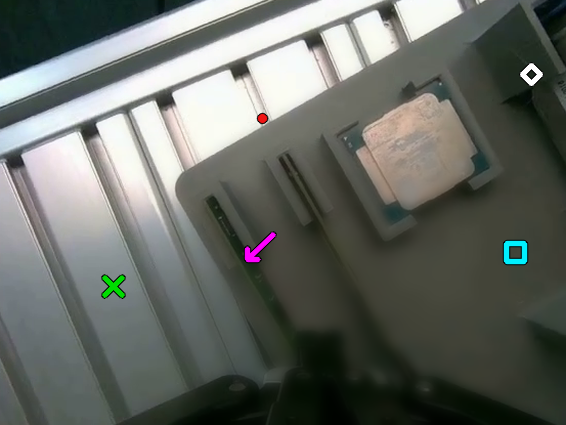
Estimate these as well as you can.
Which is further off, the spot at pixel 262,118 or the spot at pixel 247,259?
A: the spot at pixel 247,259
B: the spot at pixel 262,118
B

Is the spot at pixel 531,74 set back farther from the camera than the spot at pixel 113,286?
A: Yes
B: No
B

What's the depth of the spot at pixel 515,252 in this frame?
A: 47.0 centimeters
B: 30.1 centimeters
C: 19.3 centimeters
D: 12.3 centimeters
C

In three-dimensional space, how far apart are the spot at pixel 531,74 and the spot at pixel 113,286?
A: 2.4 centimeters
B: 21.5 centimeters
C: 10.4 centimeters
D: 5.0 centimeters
B

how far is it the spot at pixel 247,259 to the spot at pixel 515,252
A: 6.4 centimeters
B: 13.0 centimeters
B

